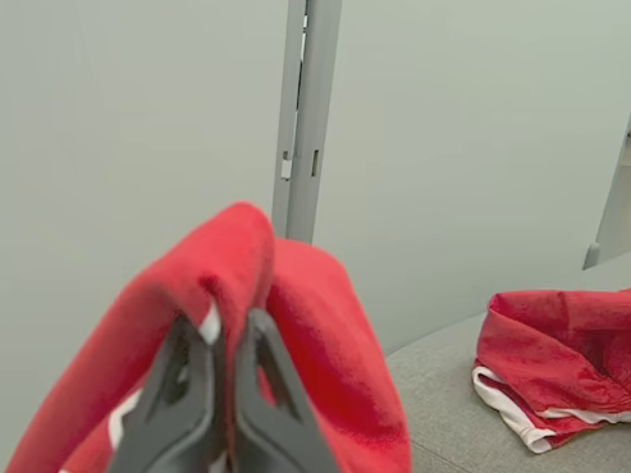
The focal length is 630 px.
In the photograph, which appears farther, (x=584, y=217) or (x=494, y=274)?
(x=584, y=217)

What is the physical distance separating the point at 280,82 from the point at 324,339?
0.649 meters

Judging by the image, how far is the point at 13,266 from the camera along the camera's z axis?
0.548 metres

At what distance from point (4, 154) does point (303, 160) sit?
0.386 metres

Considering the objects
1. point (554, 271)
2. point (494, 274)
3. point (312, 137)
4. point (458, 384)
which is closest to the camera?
point (458, 384)

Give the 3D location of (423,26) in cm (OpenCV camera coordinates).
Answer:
(13.8, -27.7, 88.4)

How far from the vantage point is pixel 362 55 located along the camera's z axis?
2.693ft

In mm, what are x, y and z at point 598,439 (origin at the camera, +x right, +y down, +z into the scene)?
(212, 154, 498)

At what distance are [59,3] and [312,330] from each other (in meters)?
0.501

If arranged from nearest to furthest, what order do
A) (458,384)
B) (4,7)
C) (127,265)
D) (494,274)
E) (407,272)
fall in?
(4,7), (458,384), (127,265), (407,272), (494,274)

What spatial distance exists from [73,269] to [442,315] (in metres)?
0.740

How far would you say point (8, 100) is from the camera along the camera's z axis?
50.7 cm

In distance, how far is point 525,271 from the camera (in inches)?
52.69

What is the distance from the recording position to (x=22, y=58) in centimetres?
50.6

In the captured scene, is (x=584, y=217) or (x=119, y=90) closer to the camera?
(x=119, y=90)

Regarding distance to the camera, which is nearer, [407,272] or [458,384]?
[458,384]

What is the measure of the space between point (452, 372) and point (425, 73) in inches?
19.05

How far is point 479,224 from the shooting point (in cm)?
115.3

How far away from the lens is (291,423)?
7.9cm

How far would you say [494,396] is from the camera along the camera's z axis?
525 mm

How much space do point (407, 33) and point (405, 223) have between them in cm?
27.5

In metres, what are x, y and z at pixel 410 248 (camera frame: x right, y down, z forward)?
(0.147, 0.020, 1.027)

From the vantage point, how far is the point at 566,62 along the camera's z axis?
1182 millimetres
